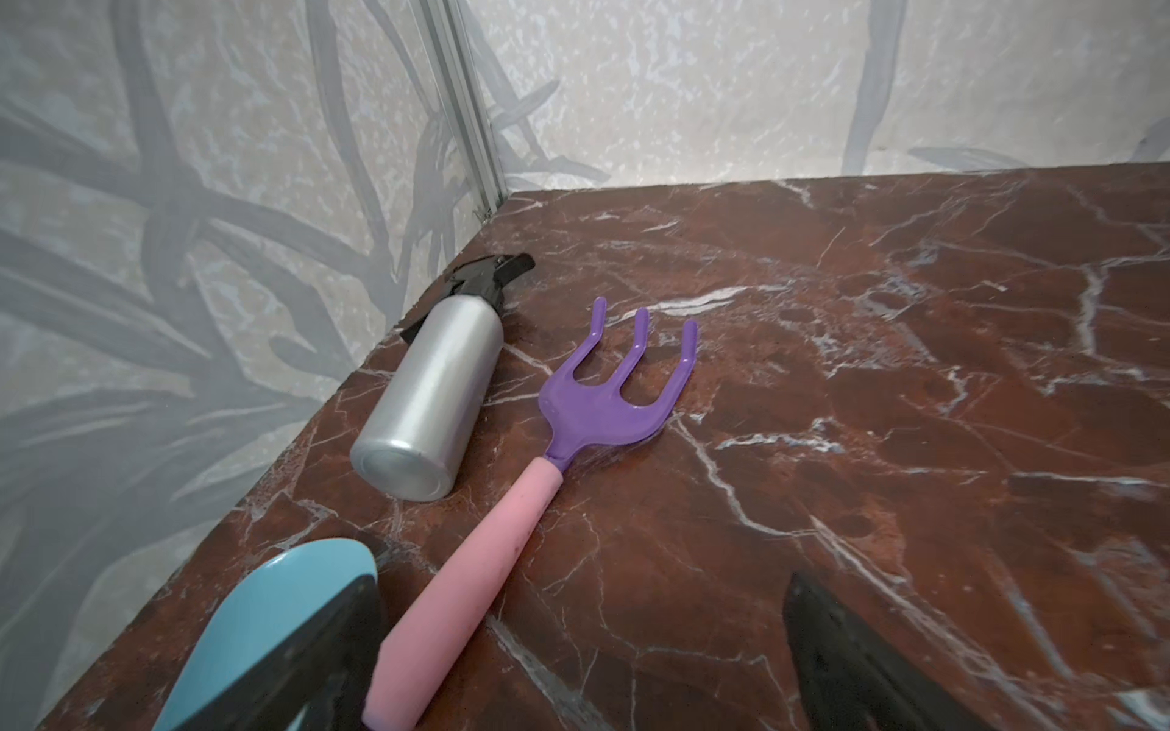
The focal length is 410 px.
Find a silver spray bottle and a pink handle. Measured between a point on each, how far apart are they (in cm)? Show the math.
Silver spray bottle: pixel (408, 450), depth ≈ 18.0 cm
Pink handle: pixel (424, 643), depth ≈ 14.3 cm
Offset in the image plane ≈ 6.0 cm
Depth offset = 18.0 − 14.3 = 3.7 cm
Distance = √(offset in the image plane² + depth offset²) = √(6.0² + 3.7²) = 7.0 cm
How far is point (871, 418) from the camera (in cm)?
19.6
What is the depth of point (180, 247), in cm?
24.8
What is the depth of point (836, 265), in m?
0.28
